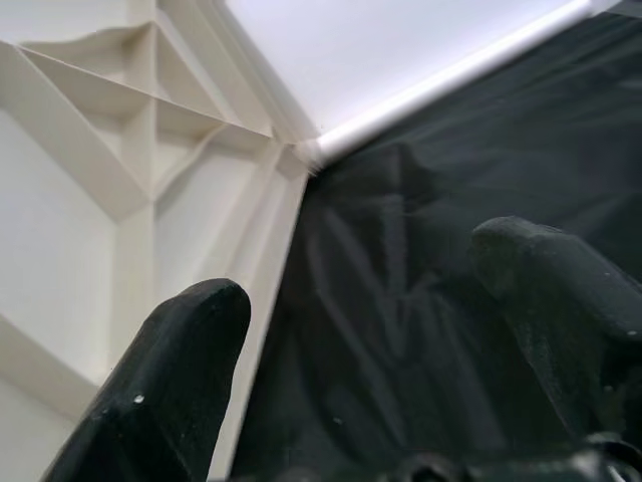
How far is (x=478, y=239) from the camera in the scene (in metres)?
0.099

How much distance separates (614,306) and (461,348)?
164mm

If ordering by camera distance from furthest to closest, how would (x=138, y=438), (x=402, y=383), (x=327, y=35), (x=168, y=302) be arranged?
(x=327, y=35) → (x=402, y=383) → (x=168, y=302) → (x=138, y=438)

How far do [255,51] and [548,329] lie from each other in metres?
0.511

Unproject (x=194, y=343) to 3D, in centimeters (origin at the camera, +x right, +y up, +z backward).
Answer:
(-2.3, -1.9, -7.3)

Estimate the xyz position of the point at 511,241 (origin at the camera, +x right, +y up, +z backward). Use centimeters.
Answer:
(4.0, -0.1, -8.5)

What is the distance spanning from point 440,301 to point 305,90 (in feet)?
1.200

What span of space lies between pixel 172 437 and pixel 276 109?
1.687 feet

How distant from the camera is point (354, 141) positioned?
0.542 metres

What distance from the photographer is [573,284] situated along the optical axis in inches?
2.62

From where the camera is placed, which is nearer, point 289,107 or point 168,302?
point 168,302

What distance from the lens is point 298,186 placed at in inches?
20.32

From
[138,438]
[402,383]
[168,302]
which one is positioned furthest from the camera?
[402,383]

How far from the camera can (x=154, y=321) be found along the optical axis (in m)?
0.075

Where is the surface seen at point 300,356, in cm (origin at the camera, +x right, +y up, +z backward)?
(-1.3, -7.6, -25.6)

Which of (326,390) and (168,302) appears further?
(326,390)

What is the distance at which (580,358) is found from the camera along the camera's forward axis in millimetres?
66

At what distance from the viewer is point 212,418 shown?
0.077 metres

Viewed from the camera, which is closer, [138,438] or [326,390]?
[138,438]

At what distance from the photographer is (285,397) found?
0.754 ft

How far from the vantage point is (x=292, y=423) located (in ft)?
0.697

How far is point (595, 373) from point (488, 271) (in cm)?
3.6

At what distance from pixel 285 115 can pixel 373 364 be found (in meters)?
0.394
